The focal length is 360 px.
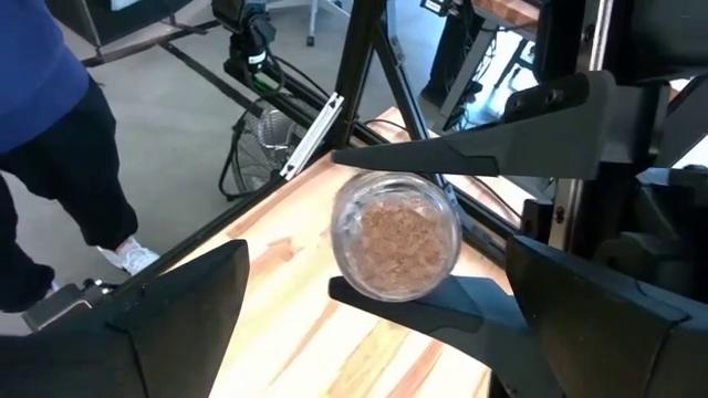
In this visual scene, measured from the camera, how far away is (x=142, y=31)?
2121 millimetres

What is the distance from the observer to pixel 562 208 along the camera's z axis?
0.125m

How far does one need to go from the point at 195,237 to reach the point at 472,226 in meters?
0.402

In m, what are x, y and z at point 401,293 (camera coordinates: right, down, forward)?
(0.015, 0.029, 0.107)

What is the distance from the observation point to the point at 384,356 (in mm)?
424

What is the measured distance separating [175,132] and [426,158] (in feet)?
6.026

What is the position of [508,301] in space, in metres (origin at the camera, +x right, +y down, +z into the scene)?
(0.058, 0.039, 0.133)

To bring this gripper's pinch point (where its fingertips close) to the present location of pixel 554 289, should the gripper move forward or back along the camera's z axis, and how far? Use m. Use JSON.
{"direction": "back", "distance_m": 0.023}

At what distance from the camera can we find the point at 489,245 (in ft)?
1.774

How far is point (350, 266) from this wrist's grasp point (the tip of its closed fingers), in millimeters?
12

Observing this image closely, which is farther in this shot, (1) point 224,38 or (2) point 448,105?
(1) point 224,38

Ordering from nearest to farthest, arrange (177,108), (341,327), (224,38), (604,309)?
(604,309), (341,327), (177,108), (224,38)

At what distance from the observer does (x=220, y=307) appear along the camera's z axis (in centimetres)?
8.7

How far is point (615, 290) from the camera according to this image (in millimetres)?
70

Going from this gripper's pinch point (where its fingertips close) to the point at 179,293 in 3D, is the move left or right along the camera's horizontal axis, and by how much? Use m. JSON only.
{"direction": "left", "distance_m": 0.045}

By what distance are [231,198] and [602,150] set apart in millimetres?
1518

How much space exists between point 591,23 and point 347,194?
94mm

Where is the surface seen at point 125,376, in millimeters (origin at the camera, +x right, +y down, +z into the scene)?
(-36, 29, 56)

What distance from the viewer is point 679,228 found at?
0.096 meters

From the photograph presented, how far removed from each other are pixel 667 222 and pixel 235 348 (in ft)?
1.319

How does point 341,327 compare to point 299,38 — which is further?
point 299,38

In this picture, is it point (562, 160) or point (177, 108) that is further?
point (177, 108)

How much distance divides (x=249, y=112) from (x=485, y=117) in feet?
4.133

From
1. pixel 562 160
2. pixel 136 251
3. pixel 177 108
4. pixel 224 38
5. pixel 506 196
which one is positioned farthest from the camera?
pixel 224 38

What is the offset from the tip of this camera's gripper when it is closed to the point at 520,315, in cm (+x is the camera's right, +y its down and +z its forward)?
(4.7, 2.2, 1.3)

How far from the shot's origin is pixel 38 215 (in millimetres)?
1323

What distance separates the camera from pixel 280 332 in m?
0.417
